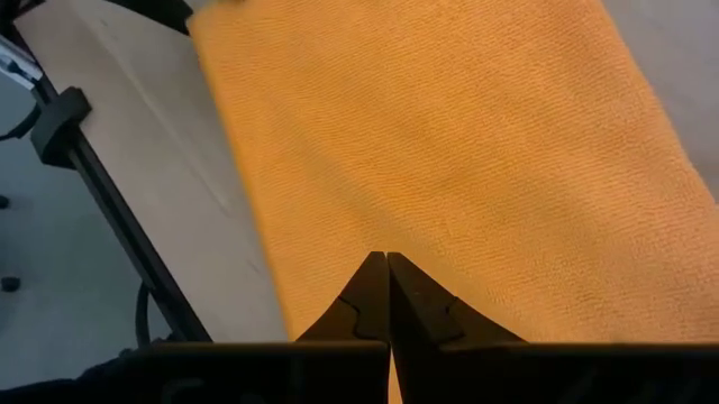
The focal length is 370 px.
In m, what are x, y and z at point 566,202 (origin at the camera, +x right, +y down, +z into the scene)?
(0.091, -0.001, 0.158)

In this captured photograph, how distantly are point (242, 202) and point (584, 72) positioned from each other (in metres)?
0.189

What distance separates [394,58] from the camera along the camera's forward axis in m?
0.190

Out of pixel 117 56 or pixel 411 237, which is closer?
pixel 411 237

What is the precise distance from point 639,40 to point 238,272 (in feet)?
0.749

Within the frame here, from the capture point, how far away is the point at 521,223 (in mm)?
163

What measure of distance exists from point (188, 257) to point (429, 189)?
0.507ft

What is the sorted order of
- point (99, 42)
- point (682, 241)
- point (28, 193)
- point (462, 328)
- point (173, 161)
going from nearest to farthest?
point (462, 328)
point (682, 241)
point (173, 161)
point (99, 42)
point (28, 193)

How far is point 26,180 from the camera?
5.234 ft

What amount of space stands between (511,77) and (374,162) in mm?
77

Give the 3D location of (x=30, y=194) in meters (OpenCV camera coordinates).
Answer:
(-1.422, -0.040, 1.571)

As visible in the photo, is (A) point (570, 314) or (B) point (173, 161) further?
(B) point (173, 161)

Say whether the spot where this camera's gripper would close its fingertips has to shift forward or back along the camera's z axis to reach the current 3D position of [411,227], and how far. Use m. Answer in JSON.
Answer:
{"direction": "forward", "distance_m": 0.071}

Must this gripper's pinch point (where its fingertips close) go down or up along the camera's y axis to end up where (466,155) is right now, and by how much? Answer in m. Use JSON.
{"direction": "up", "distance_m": 0.042}

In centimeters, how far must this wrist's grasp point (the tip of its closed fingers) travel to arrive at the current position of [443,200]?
7.7

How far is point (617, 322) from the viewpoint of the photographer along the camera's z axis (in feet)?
0.479

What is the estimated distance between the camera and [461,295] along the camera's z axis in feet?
0.551

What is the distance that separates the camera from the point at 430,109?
0.595 feet

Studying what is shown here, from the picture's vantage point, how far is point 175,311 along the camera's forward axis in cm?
22.5

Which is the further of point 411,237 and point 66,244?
point 66,244

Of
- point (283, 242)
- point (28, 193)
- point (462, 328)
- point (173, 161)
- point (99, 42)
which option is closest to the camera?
point (462, 328)

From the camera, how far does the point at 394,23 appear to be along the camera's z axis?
191 mm

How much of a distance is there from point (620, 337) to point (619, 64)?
11.5 cm

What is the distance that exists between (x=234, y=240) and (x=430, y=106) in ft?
0.443

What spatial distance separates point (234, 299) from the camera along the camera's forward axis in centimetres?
21.2

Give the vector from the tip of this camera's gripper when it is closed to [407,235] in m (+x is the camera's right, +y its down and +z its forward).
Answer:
(0.014, -0.003, 0.071)

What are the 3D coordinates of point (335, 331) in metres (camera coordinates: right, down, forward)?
(-0.004, 0.022, 0.062)
